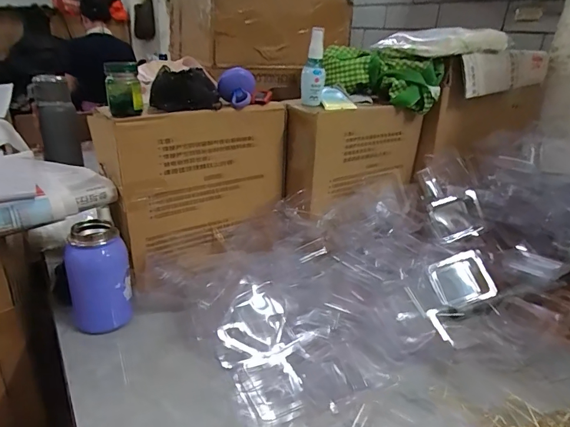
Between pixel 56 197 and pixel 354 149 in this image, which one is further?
pixel 354 149

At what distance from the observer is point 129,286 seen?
0.556 m

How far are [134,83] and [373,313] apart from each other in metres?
0.455

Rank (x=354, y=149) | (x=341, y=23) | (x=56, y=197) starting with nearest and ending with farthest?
(x=56, y=197) → (x=354, y=149) → (x=341, y=23)

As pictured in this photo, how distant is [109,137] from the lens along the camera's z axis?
0.557m

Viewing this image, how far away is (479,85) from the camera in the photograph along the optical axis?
76.5cm

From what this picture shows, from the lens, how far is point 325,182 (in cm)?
70.2

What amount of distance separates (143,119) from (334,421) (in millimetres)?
441

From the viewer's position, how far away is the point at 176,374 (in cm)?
49.0

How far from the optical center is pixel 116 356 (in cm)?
51.2

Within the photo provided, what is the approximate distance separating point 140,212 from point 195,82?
21.3 centimetres

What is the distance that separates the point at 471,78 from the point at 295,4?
367 millimetres

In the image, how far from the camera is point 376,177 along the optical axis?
78.7 centimetres

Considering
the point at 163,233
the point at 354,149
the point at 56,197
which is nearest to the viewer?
the point at 56,197

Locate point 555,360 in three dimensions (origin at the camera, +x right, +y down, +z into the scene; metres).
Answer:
(0.360, 0.195, 0.536)

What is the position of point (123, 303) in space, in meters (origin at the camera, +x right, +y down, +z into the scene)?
(-0.218, 0.122, 0.545)

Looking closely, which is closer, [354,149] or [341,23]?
[354,149]

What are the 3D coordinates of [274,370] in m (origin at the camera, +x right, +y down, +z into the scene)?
(-0.013, 0.190, 0.487)

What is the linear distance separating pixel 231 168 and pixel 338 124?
192mm

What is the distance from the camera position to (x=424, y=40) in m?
0.729

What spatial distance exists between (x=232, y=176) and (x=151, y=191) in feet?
0.443

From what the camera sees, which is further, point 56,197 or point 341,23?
point 341,23

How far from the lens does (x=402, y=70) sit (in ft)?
2.378
